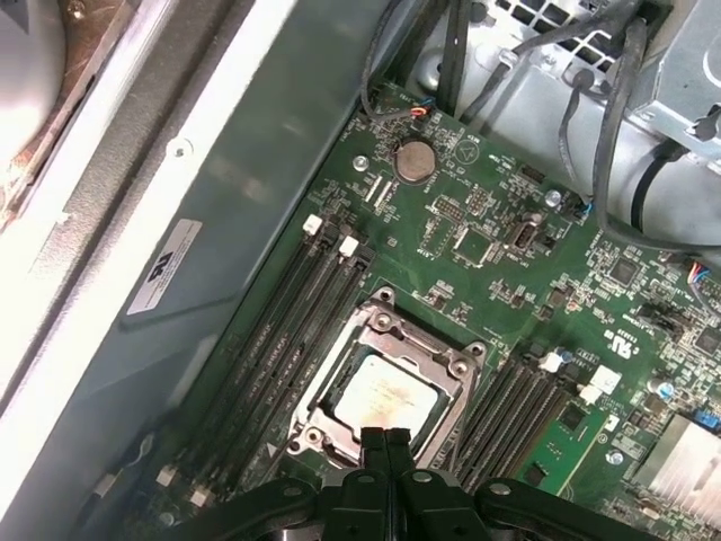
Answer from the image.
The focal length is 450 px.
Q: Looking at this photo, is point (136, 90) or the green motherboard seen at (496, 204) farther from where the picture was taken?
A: The green motherboard seen at (496, 204).
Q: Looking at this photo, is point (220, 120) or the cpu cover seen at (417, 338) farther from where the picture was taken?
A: The cpu cover seen at (417, 338).
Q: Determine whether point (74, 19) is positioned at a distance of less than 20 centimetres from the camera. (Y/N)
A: N.
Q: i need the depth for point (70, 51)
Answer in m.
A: 0.249 metres.
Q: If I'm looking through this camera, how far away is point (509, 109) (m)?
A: 0.244 metres.
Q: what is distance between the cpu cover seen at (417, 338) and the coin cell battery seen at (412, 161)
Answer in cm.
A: 9.0 centimetres.
